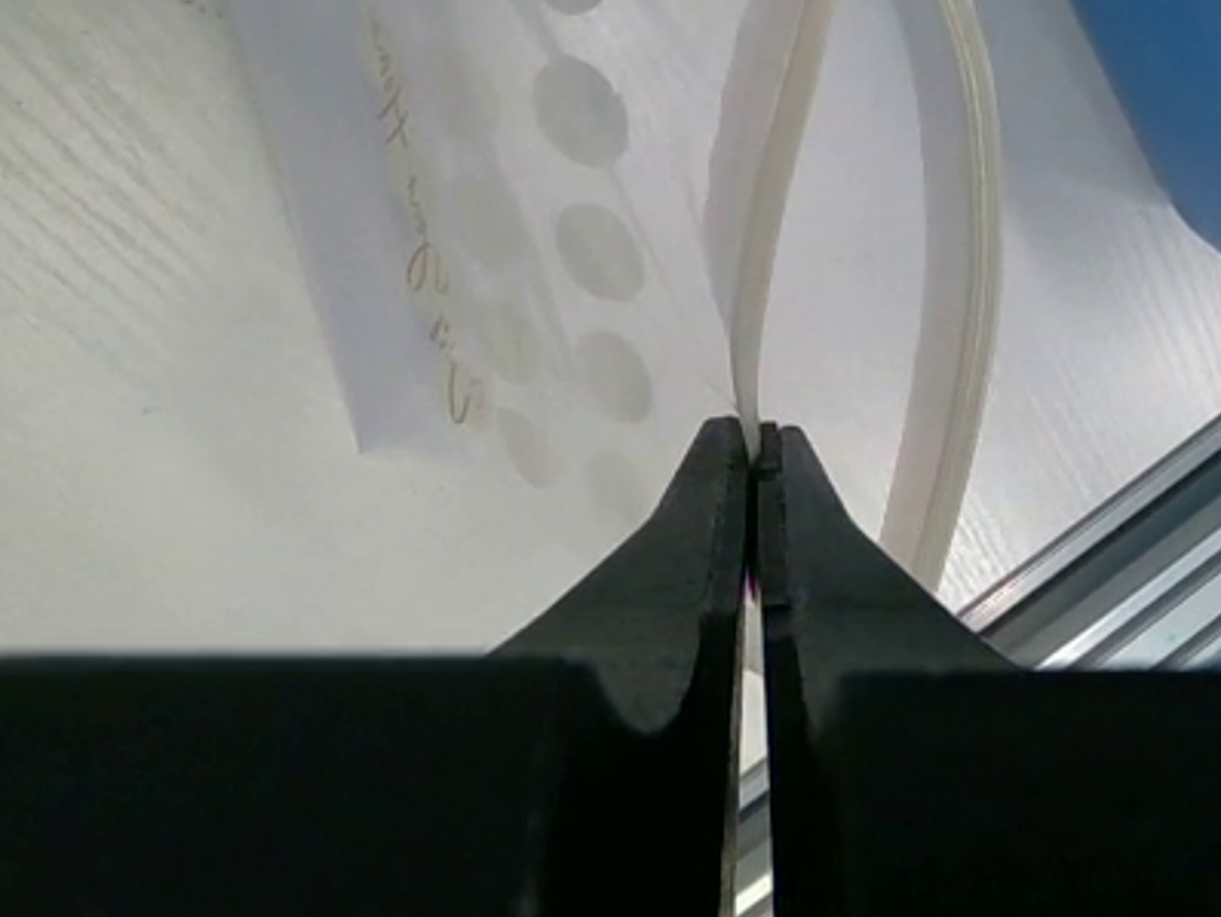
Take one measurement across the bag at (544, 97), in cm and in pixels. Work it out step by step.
Actual size ≈ 15.4 cm
Edge pixels: (275, 151), (974, 13)
Apparent size = √((974 - 275)² + (151 - 13)²) = 712 px
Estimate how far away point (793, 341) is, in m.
0.304
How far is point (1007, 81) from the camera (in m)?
0.295
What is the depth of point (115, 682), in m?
0.034
